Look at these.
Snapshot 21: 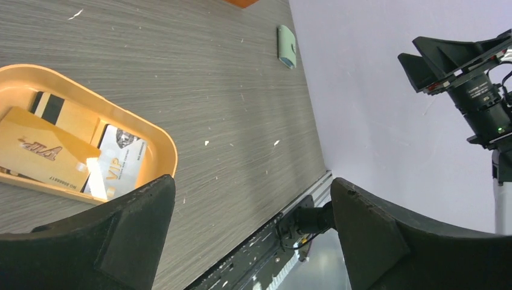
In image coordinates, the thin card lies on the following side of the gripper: left.
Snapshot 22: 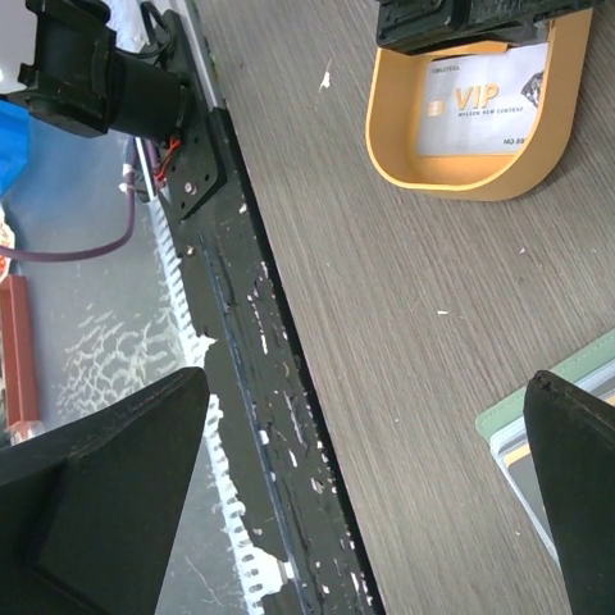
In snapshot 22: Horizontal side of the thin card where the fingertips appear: left
